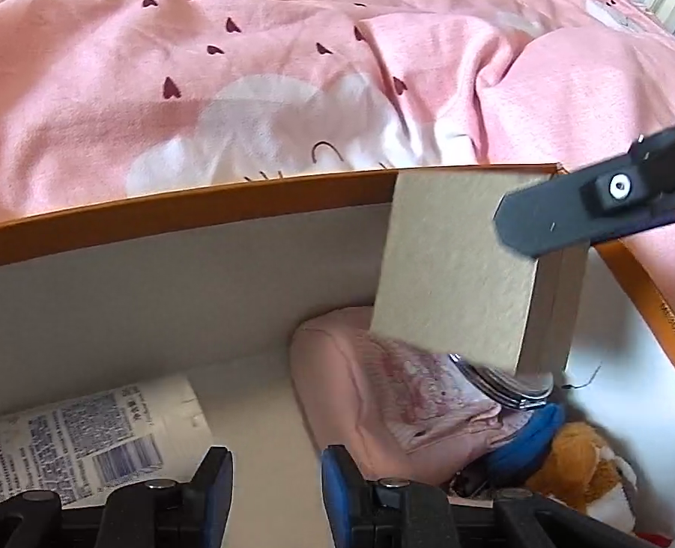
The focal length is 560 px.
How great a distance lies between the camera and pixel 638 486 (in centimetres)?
23.5

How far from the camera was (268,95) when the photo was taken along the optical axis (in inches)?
12.65

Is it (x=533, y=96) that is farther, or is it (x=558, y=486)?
(x=533, y=96)

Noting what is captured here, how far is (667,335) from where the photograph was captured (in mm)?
220

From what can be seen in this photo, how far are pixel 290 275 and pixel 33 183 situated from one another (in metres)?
0.149

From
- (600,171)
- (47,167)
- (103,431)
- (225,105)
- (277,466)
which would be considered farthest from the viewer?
(225,105)

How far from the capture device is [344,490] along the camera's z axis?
0.355 ft

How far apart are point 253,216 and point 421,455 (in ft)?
0.394

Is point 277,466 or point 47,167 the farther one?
point 47,167

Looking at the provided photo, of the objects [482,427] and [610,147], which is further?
[610,147]

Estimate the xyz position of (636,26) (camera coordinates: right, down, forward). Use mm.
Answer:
(545, -454, 835)

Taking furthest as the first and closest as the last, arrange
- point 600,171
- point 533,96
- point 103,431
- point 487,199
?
1. point 533,96
2. point 103,431
3. point 487,199
4. point 600,171

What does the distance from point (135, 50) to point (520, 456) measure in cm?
29.8

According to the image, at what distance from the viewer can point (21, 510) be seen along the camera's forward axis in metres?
0.079

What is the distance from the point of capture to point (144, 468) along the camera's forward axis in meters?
0.191

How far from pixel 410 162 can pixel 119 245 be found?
25.5 centimetres

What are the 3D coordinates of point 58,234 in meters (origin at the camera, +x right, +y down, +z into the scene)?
(-0.077, -0.012, 0.143)

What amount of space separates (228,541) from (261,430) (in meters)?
0.053

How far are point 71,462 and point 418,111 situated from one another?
0.313 metres

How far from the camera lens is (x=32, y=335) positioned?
16.8 cm

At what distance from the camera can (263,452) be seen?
0.234 metres

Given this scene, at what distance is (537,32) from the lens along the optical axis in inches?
25.36

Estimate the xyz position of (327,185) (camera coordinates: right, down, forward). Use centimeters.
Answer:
(-0.3, -3.0, 18.9)
